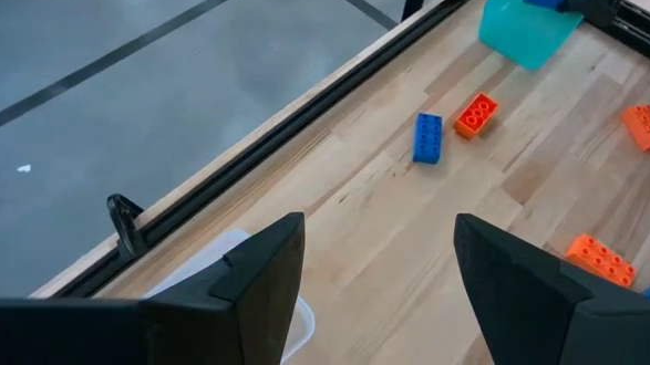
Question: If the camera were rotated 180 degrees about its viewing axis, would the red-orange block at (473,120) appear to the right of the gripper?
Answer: no

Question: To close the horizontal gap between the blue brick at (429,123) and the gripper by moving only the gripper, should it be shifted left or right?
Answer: right

